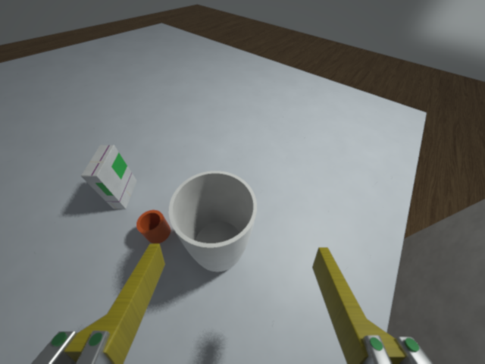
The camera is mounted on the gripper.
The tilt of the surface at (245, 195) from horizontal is 89°.
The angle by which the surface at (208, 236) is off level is 0°.
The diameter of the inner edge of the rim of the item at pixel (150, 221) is 1 inch.
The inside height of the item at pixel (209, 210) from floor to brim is 4 inches.
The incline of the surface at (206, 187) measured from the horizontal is 89°.
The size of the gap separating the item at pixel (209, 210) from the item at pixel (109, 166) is 5 inches.
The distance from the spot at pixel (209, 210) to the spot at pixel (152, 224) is 4 inches.
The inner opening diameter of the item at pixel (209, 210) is 3 inches.
